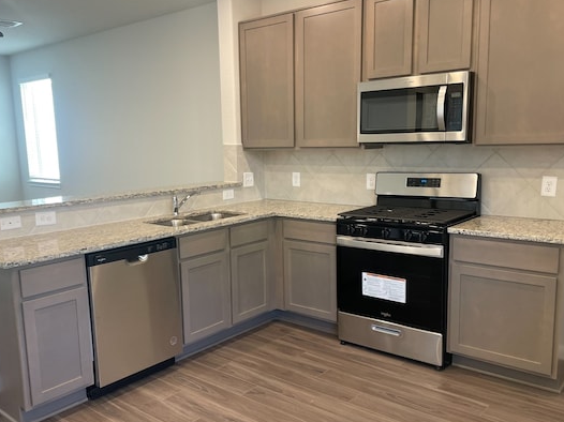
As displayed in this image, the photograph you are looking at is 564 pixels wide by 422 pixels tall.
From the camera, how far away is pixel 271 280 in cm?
380

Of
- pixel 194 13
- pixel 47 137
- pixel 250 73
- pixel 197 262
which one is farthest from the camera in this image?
pixel 47 137

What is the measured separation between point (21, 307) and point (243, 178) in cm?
227

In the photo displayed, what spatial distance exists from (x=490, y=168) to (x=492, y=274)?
2.63ft

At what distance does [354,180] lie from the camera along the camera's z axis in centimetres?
393

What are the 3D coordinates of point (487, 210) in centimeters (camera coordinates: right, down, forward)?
(134, 0, 326)

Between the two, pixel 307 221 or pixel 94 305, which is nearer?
pixel 94 305

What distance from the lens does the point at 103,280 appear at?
8.75ft

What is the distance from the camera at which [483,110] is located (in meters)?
2.94

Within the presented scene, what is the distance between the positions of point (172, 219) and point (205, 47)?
2.04 meters

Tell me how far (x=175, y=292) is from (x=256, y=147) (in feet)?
5.13

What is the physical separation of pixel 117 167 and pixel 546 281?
4810mm

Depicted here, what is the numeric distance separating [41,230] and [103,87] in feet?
11.4

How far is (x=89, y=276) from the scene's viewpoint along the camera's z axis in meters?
2.61

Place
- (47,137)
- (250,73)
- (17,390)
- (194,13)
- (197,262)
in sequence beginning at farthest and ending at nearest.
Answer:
(47,137), (194,13), (250,73), (197,262), (17,390)

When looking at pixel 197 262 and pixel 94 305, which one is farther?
pixel 197 262

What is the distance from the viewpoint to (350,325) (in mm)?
3365

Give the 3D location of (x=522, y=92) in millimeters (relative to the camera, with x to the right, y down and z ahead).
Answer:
(1342, -660, 2795)

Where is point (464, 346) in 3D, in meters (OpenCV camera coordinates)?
(1.07, 0.80, 2.93)

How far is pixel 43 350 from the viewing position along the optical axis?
2461 mm

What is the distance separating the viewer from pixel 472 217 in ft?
10.4

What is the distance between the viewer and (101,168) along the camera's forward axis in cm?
617

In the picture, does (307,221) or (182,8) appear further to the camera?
(182,8)
